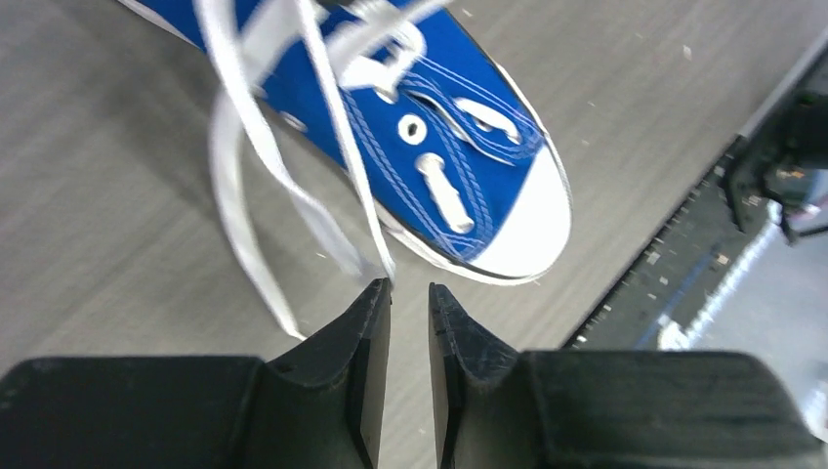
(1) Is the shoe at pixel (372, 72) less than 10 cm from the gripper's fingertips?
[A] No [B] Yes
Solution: B
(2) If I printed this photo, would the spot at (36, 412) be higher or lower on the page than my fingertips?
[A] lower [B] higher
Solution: A
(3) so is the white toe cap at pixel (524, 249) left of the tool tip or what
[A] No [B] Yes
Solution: A
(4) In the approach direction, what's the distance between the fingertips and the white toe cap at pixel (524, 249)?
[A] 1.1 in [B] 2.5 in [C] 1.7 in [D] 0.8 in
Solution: C
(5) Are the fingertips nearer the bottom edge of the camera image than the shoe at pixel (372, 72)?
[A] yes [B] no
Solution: A
